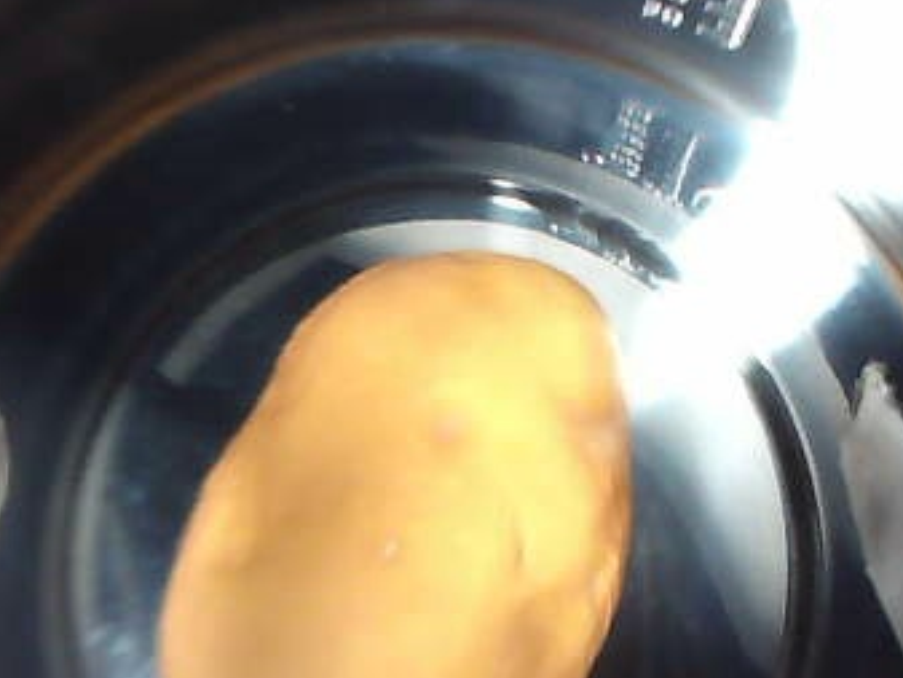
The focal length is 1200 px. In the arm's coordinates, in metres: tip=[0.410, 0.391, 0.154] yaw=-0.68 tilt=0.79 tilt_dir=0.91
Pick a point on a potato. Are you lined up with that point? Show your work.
Potato: at (403, 545)
Where the gripper would land if lowered straight down: (429, 457)
Offset right in the image ~ -0.003 m
Offset up in the image ~ -0.011 m
Image right, in the arm's axes = (cos(yaw), sin(yaw)) = (cos(-0.68), sin(-0.68)) = (0.778, -0.629)
Image up, in the arm's axes = (-sin(yaw), cos(yaw)) = (0.629, 0.778)
Move = offset right * image right + offset up * image up = -0.003 * (0.778, -0.629) + (-0.011) * (0.629, 0.778) = (-0.009, -0.007) m
Target = tip + move = (0.410, 0.391) + (-0.009, -0.007) = (0.401, 0.384) m
Length of the move = sqrt((-0.009)**2 + (-0.007)**2) = 0.011 m
Lined up (within 0.02 m)? 0.011 < 0.02, so yes
